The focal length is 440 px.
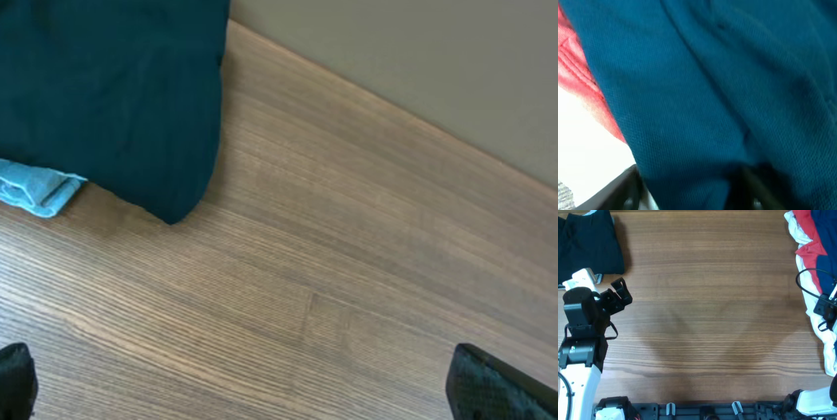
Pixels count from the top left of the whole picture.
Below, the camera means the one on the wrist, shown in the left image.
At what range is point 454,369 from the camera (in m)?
0.097

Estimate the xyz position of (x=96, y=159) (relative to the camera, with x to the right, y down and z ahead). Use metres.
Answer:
(-0.111, -0.031, 0.257)

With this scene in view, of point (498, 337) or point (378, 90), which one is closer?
point (498, 337)

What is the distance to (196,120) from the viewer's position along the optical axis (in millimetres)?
313

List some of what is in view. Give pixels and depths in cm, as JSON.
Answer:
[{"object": "dark garment", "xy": [18, 78], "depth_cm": 26.3}]

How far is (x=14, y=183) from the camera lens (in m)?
0.260

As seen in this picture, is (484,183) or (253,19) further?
(484,183)

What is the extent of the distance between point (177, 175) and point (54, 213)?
0.304ft

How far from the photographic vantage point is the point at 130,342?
0.284 m

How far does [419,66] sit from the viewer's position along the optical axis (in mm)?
496

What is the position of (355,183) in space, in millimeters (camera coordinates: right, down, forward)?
(76, -27, 447)

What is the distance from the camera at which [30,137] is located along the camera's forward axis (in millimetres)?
245

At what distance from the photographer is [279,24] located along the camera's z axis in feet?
1.614

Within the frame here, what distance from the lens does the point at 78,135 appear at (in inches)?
10.11

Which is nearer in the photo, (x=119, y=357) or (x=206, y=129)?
(x=119, y=357)

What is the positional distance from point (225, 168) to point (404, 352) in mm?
219

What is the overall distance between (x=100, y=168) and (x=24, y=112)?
0.056 meters

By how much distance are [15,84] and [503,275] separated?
18.67 inches
